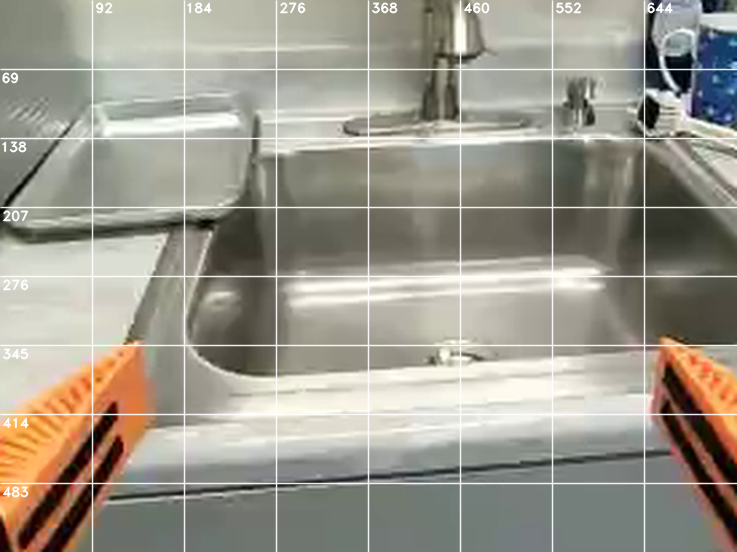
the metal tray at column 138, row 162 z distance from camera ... 79 cm.
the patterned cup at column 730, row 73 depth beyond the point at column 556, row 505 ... 25 cm.
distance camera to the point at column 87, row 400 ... 16 cm.
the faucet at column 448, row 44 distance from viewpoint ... 60 cm.
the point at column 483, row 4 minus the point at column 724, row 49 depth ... 13 cm.
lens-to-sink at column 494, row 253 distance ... 90 cm.
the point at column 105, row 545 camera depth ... 49 cm.
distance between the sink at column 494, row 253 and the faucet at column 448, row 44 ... 37 cm.
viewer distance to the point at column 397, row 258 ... 90 cm.
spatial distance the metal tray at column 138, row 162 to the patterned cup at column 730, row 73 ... 75 cm.
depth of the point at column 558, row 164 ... 84 cm.
